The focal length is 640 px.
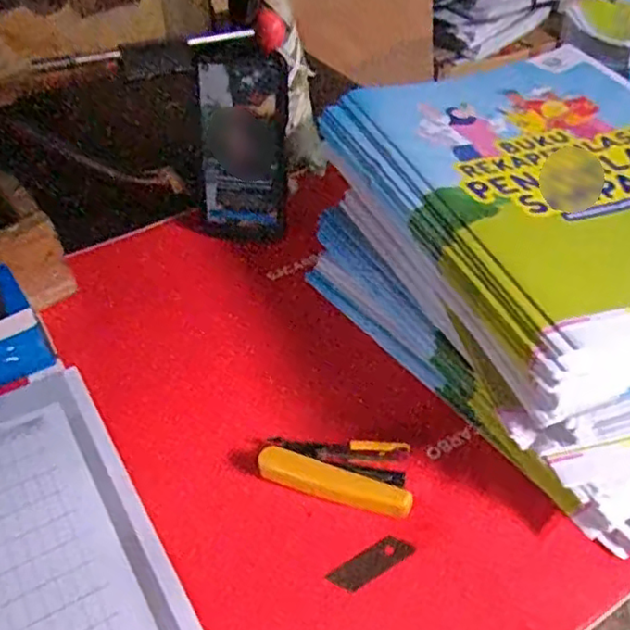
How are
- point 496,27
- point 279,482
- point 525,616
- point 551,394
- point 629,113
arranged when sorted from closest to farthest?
point 551,394 < point 525,616 < point 279,482 < point 629,113 < point 496,27

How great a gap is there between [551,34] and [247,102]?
1489 mm

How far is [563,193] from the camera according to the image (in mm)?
448

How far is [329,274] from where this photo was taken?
1.798 ft

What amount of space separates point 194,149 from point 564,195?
31.4 centimetres

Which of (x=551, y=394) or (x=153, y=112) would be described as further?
(x=153, y=112)

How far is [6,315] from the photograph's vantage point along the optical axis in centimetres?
47.2

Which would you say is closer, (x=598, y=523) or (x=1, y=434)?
(x=598, y=523)

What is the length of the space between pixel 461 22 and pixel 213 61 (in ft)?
4.221

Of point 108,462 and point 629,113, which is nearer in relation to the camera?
point 108,462

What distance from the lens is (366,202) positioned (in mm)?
516

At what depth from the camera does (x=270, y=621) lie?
14.71 inches

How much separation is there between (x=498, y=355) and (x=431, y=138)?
0.209 m

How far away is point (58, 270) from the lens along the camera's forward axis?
0.558 metres

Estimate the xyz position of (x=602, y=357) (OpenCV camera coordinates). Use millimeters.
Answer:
(154, 23, 344)

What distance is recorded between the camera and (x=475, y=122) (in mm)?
520

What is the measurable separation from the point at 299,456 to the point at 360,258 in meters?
0.184

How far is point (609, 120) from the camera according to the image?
0.514m

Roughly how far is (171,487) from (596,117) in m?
0.433

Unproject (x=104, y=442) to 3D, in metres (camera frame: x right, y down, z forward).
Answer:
(-0.150, 0.091, 0.459)

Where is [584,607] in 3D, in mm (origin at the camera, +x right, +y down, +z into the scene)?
(156, 169, 372)

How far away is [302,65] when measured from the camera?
0.568m

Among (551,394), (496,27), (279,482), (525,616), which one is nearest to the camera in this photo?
(551,394)
